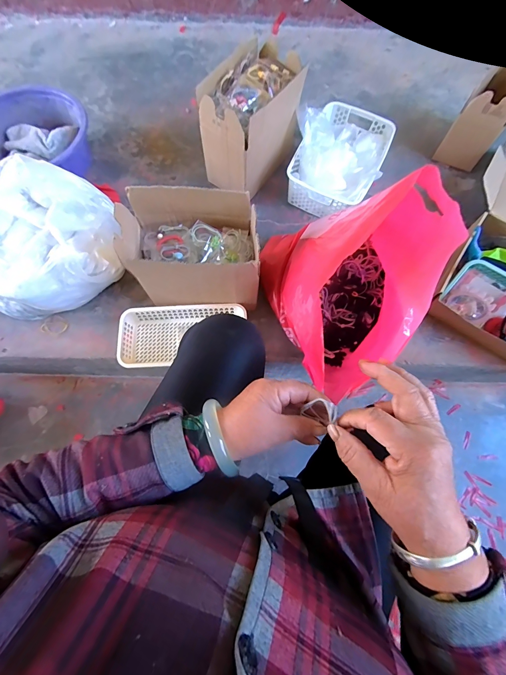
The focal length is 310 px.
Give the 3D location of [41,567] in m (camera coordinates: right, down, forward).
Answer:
(-0.128, 0.140, 0.186)

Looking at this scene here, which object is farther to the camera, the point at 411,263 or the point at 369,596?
the point at 411,263

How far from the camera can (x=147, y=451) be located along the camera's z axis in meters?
0.277

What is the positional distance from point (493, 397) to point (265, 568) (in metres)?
0.926

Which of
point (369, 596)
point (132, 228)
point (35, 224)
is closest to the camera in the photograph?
point (369, 596)

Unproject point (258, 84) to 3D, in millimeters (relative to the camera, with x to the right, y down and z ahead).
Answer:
(11, -537, 649)

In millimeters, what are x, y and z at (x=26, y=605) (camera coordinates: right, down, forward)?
(-125, 147, 168)

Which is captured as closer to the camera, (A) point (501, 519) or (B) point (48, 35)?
(A) point (501, 519)

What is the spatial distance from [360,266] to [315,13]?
1.048 meters

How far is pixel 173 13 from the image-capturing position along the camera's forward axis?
3.389 feet

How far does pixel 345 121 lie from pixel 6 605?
1.049 m

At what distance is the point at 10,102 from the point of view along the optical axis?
0.770 metres

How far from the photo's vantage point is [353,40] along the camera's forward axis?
3.450ft

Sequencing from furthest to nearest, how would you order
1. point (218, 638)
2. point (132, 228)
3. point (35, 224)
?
point (35, 224)
point (132, 228)
point (218, 638)

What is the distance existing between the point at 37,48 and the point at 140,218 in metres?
0.937

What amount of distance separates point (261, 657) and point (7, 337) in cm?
78.2

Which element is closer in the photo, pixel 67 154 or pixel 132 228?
pixel 132 228

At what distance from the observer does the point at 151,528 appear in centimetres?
23.1

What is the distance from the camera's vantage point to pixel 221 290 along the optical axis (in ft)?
1.993

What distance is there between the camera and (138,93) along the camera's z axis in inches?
36.08

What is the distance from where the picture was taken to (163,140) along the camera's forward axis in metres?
0.861

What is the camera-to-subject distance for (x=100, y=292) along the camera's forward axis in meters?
0.704

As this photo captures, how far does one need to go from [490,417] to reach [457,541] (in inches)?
32.06
